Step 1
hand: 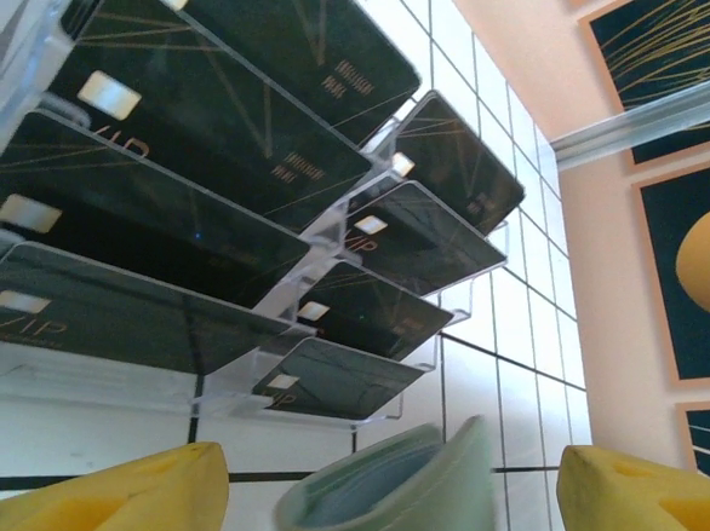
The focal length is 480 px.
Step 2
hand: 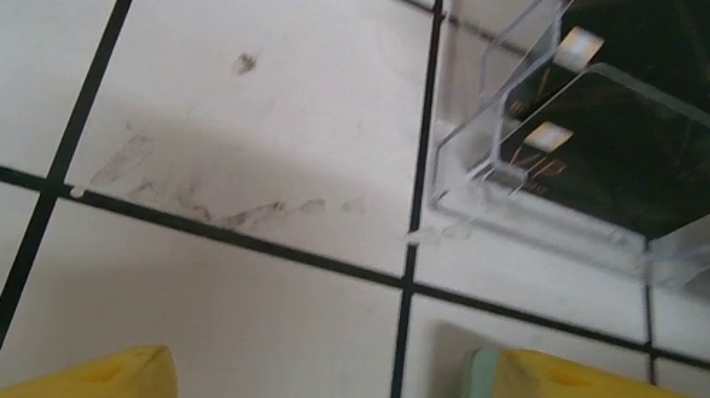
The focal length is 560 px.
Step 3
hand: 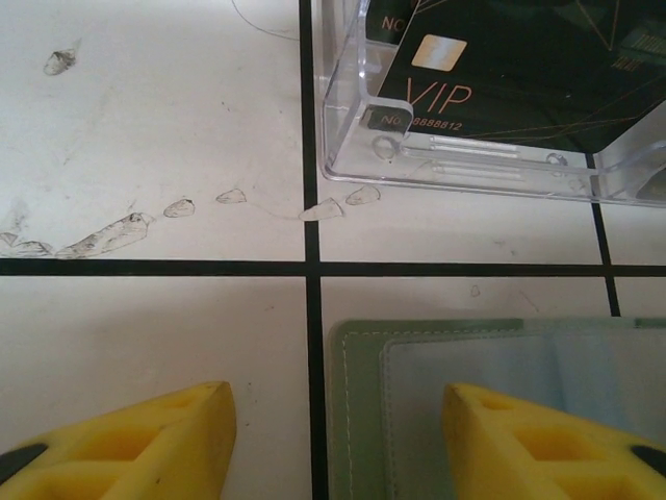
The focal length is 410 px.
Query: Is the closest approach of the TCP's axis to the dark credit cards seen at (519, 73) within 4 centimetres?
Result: no
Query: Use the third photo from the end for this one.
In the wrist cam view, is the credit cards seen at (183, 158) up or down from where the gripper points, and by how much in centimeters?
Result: up by 4.6
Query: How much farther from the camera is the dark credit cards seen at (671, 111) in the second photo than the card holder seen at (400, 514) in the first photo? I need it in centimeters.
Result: 5.7
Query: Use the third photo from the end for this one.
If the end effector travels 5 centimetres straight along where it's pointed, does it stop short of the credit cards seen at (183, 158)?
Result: yes
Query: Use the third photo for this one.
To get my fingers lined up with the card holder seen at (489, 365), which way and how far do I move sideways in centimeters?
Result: right by 4.2
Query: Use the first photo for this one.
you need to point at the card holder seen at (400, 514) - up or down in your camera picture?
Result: down
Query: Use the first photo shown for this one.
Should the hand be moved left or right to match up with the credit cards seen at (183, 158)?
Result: left
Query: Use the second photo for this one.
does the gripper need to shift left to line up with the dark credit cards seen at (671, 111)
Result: no
